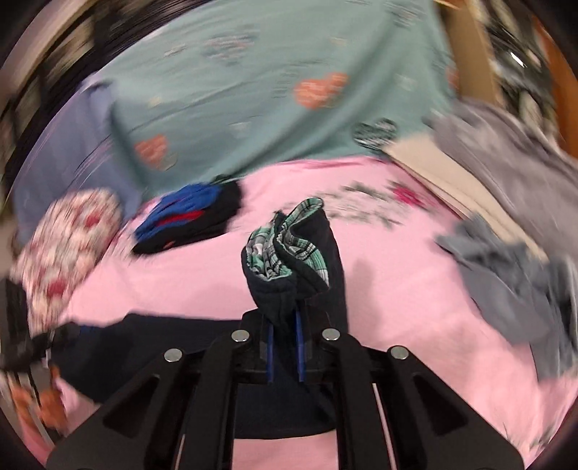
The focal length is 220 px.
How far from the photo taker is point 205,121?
60.1 cm

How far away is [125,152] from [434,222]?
97.0cm

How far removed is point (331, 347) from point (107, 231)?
2.680 ft

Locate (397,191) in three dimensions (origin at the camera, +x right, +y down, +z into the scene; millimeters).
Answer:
(256, -101, 459)

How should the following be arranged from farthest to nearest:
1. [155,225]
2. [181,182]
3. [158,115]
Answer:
[181,182] → [158,115] → [155,225]

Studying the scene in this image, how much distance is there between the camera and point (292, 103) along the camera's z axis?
0.573 m

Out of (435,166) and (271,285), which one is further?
(435,166)

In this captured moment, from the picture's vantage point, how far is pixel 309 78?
535 mm

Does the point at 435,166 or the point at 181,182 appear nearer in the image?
the point at 435,166

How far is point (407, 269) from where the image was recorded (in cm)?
27.8

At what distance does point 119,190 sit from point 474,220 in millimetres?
1054

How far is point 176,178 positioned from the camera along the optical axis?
0.728 metres

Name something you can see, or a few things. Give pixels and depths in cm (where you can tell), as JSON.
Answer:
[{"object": "pants", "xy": [145, 347], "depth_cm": 23.1}, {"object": "floral pillow", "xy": [69, 246]}]

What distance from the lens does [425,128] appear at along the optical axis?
0.587 metres

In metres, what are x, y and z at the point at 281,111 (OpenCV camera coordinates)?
(-0.013, -0.369, 0.588)

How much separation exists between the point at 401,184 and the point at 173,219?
1.840 feet

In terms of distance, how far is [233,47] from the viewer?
0.480 metres

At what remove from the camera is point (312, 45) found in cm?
48.1
